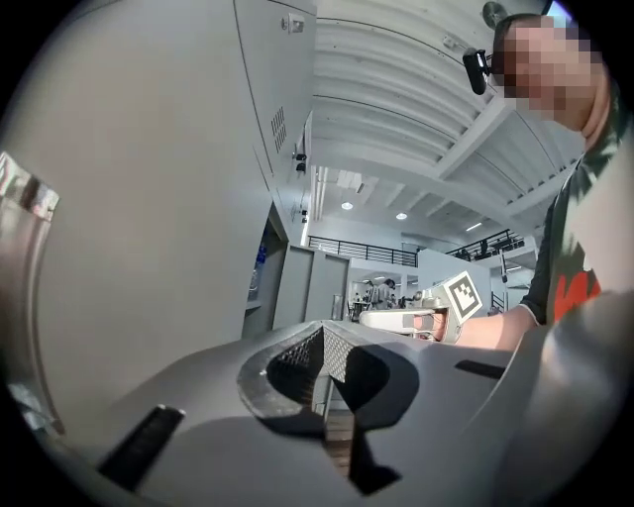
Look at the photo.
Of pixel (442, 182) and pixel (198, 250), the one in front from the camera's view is pixel (198, 250).
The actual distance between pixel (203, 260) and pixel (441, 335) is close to 29.5 cm.
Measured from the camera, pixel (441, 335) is 15.6 cm away.
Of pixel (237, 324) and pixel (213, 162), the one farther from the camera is pixel (237, 324).
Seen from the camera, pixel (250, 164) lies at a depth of 16.2 cm.
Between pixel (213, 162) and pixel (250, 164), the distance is 6.9 cm.
